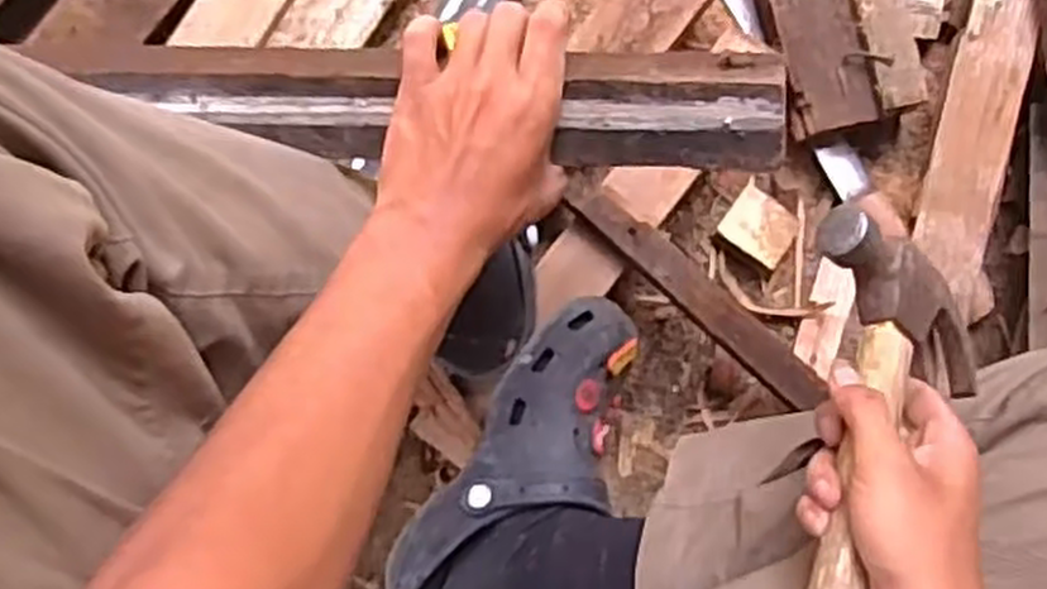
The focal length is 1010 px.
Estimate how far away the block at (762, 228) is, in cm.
81.5
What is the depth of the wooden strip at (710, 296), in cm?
73.4
